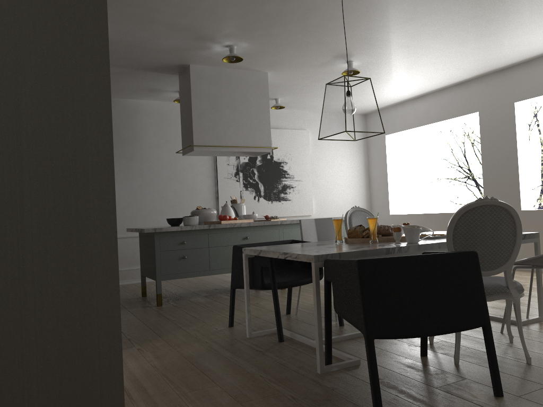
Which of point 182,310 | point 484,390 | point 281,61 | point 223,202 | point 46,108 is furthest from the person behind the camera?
point 223,202

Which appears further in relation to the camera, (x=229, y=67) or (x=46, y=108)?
(x=229, y=67)

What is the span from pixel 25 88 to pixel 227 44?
3.86 meters

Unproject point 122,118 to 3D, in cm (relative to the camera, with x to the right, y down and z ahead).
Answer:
(-192, -109, 604)

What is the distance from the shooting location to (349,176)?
25.1ft

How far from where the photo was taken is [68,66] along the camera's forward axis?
2.32 ft

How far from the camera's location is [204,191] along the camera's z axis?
6.51m

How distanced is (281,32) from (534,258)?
2693 millimetres

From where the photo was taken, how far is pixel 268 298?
443 cm

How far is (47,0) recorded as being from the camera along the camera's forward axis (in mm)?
699

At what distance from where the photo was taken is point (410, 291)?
6.37 ft

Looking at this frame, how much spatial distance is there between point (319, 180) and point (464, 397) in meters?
5.58

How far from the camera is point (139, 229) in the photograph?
4389mm

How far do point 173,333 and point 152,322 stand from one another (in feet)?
1.49

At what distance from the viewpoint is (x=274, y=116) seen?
7.07 m

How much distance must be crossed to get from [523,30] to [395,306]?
144 inches

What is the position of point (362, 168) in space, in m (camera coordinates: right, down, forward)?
(1.51, -0.58, 7.79)

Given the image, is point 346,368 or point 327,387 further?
point 346,368

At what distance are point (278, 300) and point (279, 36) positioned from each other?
244 cm

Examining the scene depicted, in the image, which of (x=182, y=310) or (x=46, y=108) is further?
(x=182, y=310)

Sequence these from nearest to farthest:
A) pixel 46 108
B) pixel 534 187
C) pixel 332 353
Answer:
1. pixel 46 108
2. pixel 332 353
3. pixel 534 187

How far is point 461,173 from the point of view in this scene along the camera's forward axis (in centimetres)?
669

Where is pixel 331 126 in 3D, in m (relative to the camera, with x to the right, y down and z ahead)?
(0.38, -0.48, 2.97)
